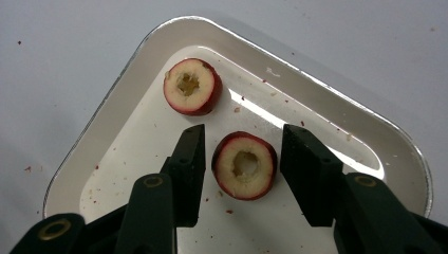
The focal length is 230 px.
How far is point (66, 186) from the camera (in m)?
0.14
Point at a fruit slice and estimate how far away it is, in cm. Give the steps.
Pixel: (191, 82)
Opposite edges: (172, 67), (212, 107)
Span in pixels = √((212 - 172)² + (107 - 67)²) = 57 px
Physical span ≈ 2.9 cm
Depth = focal length · physical span / span in pixels = 230 · 2.9 / 57 = 11.7 cm
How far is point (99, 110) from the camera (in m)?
0.13
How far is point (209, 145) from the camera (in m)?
0.12
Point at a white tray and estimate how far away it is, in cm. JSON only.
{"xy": [126, 142], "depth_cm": 14.0}
